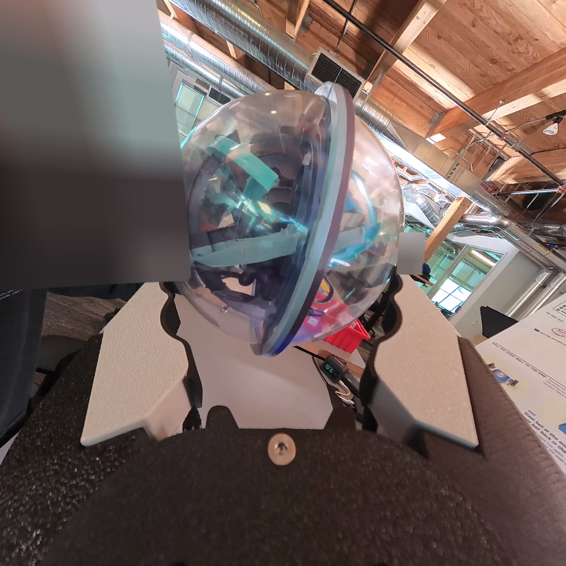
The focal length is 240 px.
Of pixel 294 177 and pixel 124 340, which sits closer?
pixel 124 340

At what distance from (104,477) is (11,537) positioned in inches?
0.55

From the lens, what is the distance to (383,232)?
0.11 meters

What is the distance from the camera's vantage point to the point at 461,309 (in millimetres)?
4538

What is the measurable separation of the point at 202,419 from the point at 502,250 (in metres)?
5.90

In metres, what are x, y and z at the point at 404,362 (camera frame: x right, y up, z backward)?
(0.037, -0.024, -0.073)

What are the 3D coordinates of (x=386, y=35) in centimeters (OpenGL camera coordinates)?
(125.6, 300.9, -288.7)

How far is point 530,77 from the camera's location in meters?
2.28

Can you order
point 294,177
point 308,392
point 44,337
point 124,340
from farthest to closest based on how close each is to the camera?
1. point 308,392
2. point 44,337
3. point 294,177
4. point 124,340

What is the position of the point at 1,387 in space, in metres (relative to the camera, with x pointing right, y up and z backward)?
(-0.340, -0.126, -0.286)

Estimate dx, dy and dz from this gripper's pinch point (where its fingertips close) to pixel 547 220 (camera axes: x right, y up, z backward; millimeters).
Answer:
(3981, 918, -3416)

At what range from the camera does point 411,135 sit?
328.0 centimetres

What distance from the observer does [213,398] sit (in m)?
0.50

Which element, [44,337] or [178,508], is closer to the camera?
[178,508]

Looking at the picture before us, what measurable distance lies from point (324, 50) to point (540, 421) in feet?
12.52

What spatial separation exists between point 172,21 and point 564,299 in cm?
690.8

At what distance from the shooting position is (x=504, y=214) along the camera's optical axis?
375.2 centimetres

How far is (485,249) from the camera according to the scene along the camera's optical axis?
4.81m

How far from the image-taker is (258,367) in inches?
25.95

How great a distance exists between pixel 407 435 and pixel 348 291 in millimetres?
63

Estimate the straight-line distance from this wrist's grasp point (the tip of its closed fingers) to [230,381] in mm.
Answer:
498

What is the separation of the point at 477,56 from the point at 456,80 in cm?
42.2

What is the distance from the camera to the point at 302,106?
10.4 cm

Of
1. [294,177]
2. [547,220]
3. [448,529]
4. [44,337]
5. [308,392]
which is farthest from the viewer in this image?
[547,220]

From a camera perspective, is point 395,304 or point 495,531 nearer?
point 495,531

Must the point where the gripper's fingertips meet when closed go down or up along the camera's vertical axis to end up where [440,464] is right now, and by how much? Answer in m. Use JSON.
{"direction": "down", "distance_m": 0.053}

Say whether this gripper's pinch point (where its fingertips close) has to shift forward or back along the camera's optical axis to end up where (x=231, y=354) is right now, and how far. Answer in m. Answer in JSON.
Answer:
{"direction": "forward", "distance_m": 0.494}
